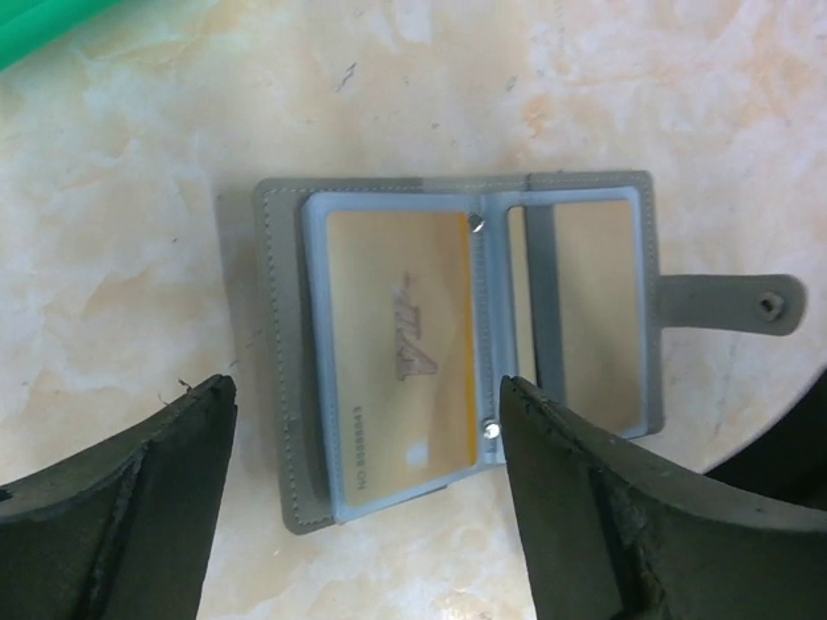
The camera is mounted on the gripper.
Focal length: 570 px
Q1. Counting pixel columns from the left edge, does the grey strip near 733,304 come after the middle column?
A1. yes

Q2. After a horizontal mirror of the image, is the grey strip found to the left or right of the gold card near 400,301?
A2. left

